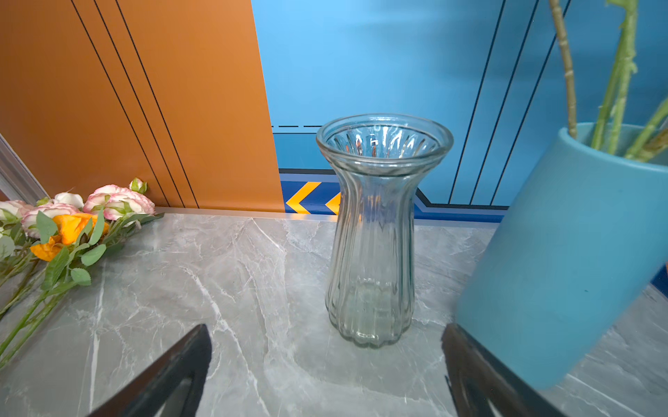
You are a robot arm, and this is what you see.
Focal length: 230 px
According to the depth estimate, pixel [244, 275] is 350 mm from the camera.
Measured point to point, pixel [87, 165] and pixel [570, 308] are 785 mm apart.
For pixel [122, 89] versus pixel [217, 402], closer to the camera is pixel [217, 402].
